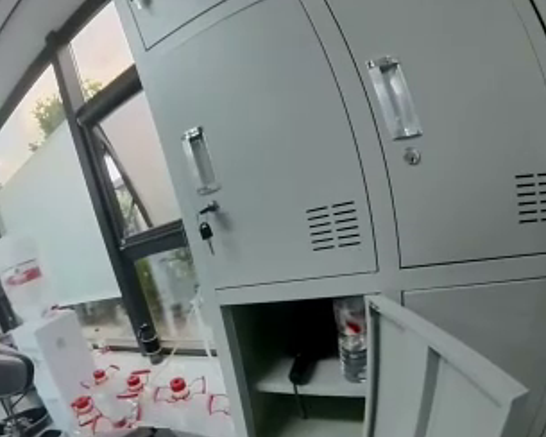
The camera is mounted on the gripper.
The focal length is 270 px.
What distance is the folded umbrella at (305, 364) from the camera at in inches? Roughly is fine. 22 inches
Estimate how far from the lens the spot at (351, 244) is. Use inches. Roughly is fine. 16 inches
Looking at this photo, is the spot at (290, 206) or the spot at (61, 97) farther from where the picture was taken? The spot at (61, 97)
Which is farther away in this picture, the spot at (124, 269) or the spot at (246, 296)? The spot at (124, 269)
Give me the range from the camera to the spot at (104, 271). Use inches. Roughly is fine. 58 inches
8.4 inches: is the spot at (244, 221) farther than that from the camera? Yep
